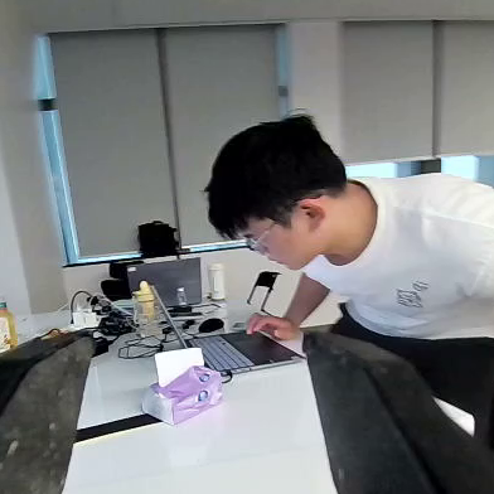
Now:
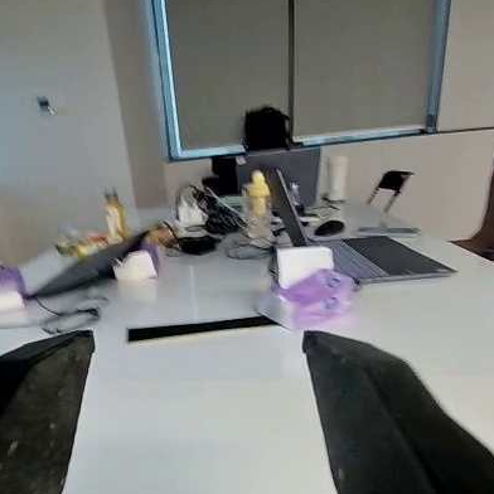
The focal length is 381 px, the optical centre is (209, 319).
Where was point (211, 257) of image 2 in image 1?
[102, 359]
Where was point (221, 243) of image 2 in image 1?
[113, 344]
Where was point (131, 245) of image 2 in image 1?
hidden
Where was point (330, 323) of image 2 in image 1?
[205, 414]
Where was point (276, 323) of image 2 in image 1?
[158, 419]
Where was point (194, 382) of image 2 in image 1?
[72, 491]
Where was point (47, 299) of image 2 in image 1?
out of view
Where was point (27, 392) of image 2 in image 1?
on the gripper
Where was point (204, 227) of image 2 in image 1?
[98, 329]
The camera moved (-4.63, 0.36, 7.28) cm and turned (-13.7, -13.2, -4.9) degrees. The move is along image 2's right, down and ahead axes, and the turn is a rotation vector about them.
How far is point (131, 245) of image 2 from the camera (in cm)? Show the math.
Same point in image 1: hidden, so can't triangulate
Depth ≈ 87.5 cm
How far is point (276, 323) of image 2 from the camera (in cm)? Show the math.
Same point in image 1: (158, 419)
Lens distortion: small
Without the rotation = (158, 419) rotated by (13.7, 13.2, 4.9) degrees = (243, 324)
Disparity in x = 243 - 276 = -33 px
Pixels from centre = 243 - 209 = 34 px
Depth = (focal length × move right - pixels from centre × move ahead) / disparity = (381 × (-4.63) - 34 × 7.28) / (-33) = (-1764.03 - 247.52) / (-33) = -2011.55 / (-33) = 61.0 cm
